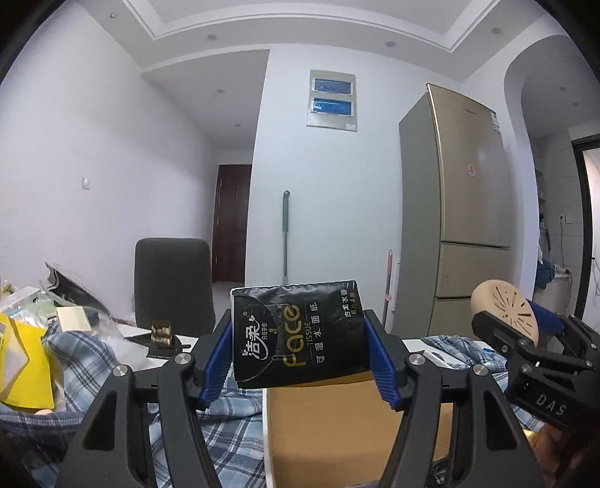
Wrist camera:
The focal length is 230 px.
viewer distance to the surface at (437, 95) ... 31in
camera-to-black tissue pack located at (298, 334) distance ... 4in
nearest pick (the dark chair located at (173, 285), the surface at (374, 76)) ... the dark chair located at (173, 285)
camera range to the fridge located at (461, 210) ... 33in
